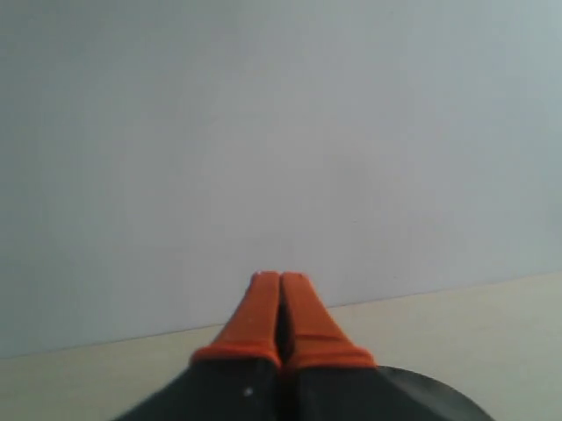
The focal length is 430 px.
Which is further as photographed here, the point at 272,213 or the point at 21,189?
the point at 272,213

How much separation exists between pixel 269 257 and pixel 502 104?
520 mm

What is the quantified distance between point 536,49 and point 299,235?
1.837ft

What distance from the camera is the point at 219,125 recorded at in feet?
2.168

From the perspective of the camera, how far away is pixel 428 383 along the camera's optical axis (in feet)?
1.923

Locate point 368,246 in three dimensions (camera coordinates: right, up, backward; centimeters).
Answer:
(16.4, -10.4, -80.0)

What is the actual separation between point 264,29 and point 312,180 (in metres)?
0.250

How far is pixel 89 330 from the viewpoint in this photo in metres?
0.674

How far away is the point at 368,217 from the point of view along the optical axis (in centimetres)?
78.5

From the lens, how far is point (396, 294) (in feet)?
2.774

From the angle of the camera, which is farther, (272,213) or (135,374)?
(272,213)

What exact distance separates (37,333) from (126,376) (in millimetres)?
160

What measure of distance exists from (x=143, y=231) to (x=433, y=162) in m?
0.522

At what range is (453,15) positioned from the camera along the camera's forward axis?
73.6 cm

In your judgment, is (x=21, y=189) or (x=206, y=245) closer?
(x=21, y=189)

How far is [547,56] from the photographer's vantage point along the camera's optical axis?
0.819 meters

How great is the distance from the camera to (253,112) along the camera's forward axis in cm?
67.2

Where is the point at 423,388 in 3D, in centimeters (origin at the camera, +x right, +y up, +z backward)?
(19.1, -26.2, -58.0)

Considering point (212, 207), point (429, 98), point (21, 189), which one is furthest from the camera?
point (429, 98)

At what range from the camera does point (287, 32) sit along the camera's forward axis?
0.659 meters

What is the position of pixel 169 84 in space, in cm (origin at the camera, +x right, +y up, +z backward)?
(-15.9, 15.3, -62.4)

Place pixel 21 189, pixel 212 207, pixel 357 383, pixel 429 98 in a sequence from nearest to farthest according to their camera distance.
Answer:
pixel 357 383
pixel 21 189
pixel 212 207
pixel 429 98

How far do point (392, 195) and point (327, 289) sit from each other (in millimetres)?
209
